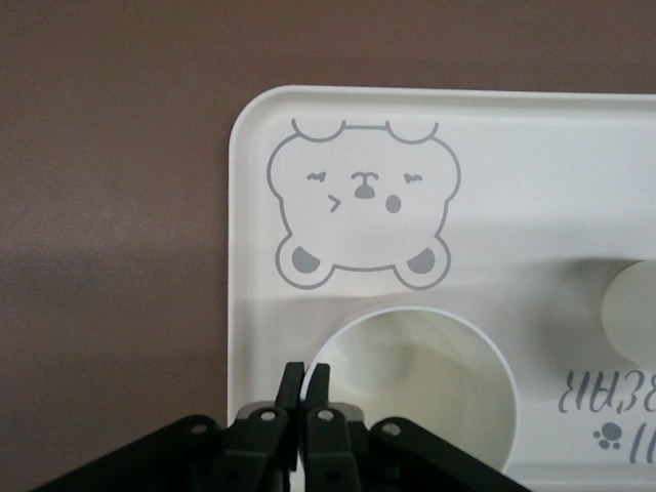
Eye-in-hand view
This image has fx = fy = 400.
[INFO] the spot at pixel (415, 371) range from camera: 20.9cm.
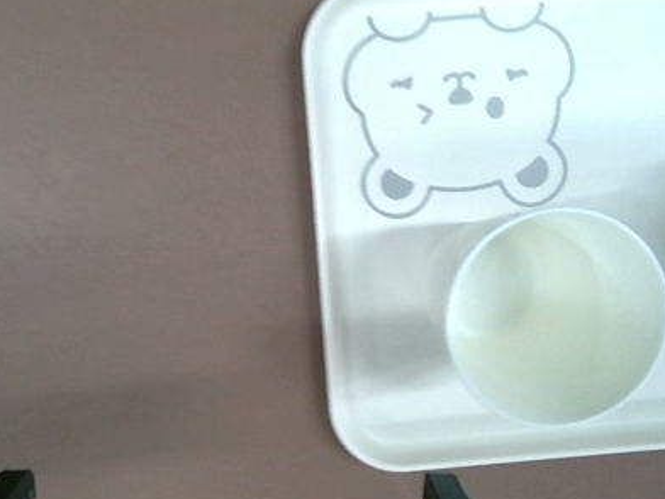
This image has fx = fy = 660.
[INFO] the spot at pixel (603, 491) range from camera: 33.0cm.
